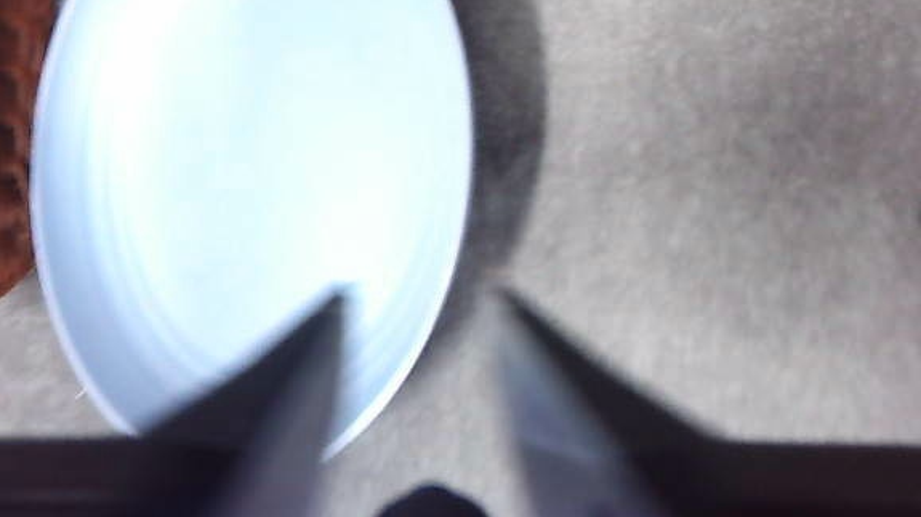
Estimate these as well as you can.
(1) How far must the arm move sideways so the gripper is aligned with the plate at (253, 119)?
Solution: left: 60 mm
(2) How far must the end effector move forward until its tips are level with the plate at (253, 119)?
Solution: roughly 138 mm
